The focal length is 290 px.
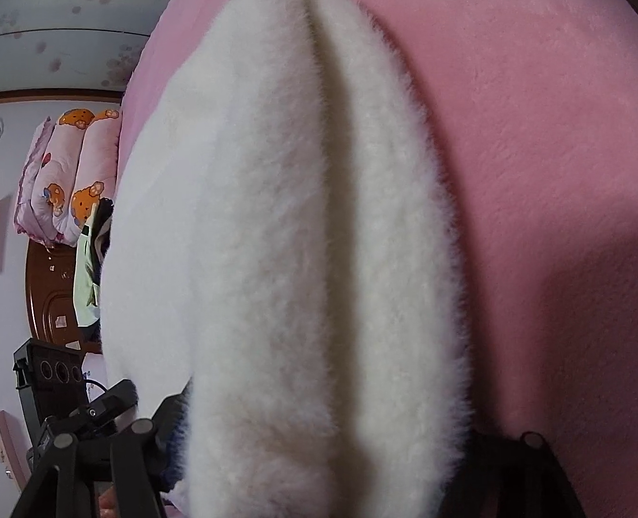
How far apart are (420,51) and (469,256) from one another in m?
0.072

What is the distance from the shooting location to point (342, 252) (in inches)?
2.72

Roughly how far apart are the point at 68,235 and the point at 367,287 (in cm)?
161.5

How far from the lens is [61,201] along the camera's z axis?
941mm

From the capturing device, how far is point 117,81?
1.630 m

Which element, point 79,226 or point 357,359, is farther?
point 79,226

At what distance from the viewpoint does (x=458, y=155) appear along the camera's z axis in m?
0.075

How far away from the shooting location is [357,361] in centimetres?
6.3

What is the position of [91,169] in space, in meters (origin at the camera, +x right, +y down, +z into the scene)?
(-1.001, -0.440, 0.984)

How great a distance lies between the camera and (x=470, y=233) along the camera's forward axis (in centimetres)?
7.4

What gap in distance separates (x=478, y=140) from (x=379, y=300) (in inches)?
2.12

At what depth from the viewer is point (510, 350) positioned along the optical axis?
0.214ft

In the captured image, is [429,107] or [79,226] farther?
[79,226]

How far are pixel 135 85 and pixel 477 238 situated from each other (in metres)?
1.192

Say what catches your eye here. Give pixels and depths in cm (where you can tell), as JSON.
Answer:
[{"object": "pink cover", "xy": [535, 152]}, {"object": "brown cabinet", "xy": [53, 296], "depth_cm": 110.7}]

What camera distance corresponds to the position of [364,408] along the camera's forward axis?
59 millimetres

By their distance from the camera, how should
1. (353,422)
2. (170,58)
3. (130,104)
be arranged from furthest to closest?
(130,104)
(170,58)
(353,422)

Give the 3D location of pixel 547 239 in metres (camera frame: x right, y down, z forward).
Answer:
(0.057, -0.007, 0.057)
